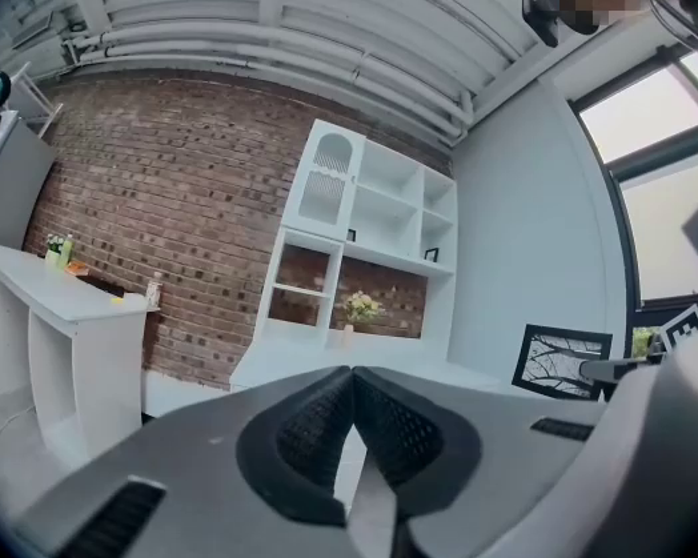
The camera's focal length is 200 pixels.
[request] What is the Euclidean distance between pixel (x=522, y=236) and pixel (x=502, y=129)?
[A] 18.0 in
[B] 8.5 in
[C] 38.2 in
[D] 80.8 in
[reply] [C]
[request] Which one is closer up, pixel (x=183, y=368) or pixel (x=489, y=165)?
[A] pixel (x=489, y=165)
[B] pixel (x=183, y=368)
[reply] [B]
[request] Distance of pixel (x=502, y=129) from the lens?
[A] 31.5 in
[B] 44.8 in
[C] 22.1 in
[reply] [B]
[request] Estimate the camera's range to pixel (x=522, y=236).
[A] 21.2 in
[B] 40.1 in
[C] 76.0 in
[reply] [B]
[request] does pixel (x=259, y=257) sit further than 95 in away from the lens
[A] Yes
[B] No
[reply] [B]
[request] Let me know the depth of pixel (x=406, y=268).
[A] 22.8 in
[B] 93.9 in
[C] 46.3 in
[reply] [C]
